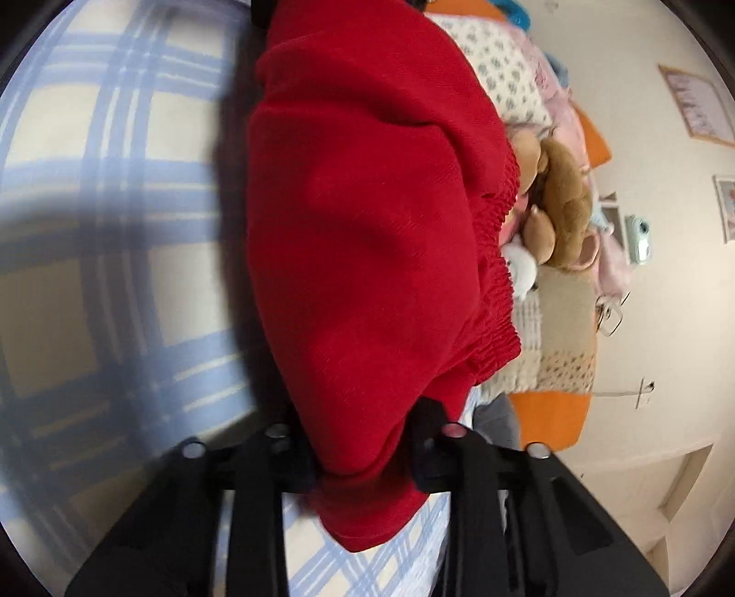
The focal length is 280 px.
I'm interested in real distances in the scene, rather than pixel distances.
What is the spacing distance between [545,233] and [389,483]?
67.3cm

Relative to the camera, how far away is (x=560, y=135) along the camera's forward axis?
0.495 meters

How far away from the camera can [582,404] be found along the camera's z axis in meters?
0.749

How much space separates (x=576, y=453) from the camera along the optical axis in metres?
0.990

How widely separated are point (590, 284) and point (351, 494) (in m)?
0.838

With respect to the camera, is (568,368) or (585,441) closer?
(568,368)

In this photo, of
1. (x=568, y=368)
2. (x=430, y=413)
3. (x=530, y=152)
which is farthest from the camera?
(x=568, y=368)

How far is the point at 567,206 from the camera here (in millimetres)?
521

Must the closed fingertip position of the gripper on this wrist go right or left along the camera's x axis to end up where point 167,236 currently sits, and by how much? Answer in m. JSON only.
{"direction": "left", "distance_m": 0.057}

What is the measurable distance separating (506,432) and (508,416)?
0.046 m

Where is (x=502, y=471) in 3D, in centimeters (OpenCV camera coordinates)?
(4.0, 5.0, 6.7)

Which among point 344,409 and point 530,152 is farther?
point 530,152

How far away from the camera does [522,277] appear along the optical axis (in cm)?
59.2

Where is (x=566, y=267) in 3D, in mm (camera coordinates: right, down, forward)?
(527, -101, 616)

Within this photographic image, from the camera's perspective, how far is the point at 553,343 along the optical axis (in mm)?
595

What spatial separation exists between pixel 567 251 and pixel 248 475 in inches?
30.14

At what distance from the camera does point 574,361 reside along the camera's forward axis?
58.1 cm

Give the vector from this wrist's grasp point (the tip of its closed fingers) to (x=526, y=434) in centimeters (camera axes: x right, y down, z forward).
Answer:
(53.5, 40.1, 64.7)

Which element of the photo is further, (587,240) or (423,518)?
(587,240)

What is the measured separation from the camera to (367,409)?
72 mm

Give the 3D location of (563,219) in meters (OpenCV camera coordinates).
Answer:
(0.470, -0.206, 0.539)

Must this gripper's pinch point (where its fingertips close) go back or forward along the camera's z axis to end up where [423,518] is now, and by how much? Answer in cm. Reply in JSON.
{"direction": "forward", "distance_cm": 8.5}

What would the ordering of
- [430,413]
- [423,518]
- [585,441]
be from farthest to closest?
[585,441]
[423,518]
[430,413]

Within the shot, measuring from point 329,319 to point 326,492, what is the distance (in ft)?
0.198

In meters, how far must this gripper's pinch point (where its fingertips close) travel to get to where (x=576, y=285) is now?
0.743

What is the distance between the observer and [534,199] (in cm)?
57.2

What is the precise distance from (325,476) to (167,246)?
85 mm
